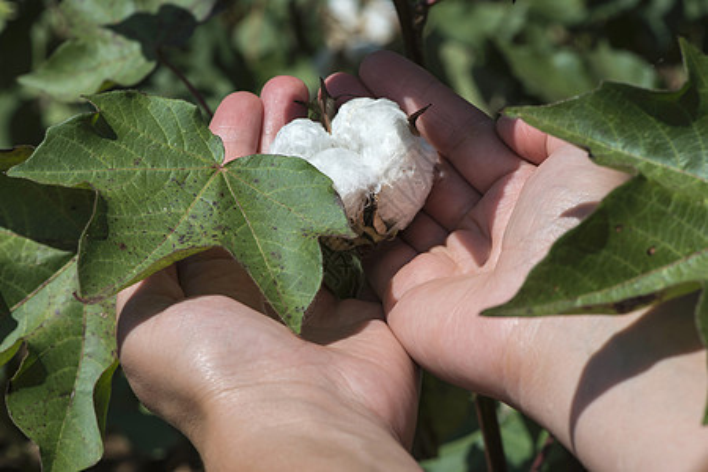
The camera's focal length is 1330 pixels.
distance camera point [597, 115]
Use cm. Return JSON.
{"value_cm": 42.8}
100 centimetres — is the green leaf seen at [186, 199] closer than that to the camera? Return JSON.
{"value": true}
Depth of point [299, 235] from the viewer? Use cm. Return JSON.
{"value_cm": 46.2}
what is distance between the green leaf seen at [186, 199] and point [27, 238]
Use cm. Return JSON.
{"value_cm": 7.4}
Please tell me the depth of point [27, 238] as seen from the camera. Use cm. Return JSON.
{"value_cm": 51.1}
Checking: how far is point [68, 154] from my camera right now? Use cm. Return JSON.
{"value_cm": 47.2}
